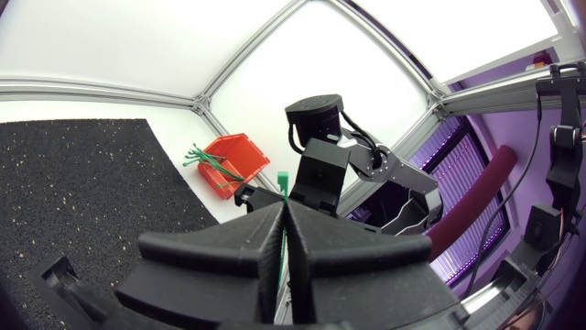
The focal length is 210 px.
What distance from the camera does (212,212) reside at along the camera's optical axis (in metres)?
0.501

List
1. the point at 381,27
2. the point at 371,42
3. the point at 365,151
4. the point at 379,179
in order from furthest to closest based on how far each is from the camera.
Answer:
the point at 371,42, the point at 381,27, the point at 379,179, the point at 365,151

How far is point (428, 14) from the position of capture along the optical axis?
1.260 ft

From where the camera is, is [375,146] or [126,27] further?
[126,27]

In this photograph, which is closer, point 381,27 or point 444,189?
point 381,27

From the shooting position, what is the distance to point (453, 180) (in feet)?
6.729

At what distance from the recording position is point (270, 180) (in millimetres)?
852

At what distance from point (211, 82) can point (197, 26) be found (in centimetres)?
32.7

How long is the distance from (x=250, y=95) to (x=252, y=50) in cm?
19.9

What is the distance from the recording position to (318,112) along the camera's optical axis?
0.224 metres

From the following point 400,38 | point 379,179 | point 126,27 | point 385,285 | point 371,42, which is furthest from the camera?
point 371,42

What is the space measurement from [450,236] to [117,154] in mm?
2583

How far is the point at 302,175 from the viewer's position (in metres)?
0.201

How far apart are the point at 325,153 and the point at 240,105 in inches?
28.80

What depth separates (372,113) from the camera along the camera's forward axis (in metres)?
0.741

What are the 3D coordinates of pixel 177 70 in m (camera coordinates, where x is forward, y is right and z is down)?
(0.631, -0.381, -0.282)

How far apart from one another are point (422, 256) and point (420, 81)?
844 mm

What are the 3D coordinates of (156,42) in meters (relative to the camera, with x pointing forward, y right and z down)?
(0.461, -0.372, -0.310)

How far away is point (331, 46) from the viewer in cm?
74.7

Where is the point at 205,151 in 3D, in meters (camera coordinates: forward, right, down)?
(0.538, -0.215, 0.006)

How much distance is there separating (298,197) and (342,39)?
2.472ft

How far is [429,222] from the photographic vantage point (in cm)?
35.6

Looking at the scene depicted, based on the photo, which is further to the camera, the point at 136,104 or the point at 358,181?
the point at 358,181
